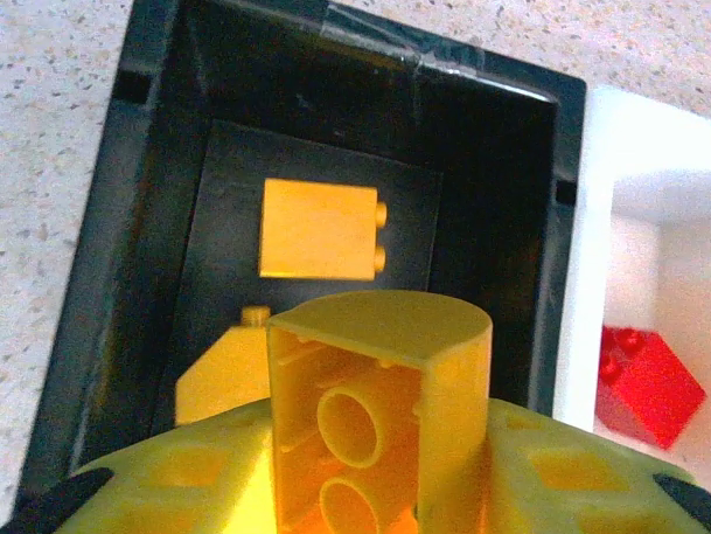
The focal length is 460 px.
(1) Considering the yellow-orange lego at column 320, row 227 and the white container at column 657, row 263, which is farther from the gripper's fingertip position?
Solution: white container
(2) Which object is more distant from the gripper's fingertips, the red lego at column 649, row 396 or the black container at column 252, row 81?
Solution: red lego
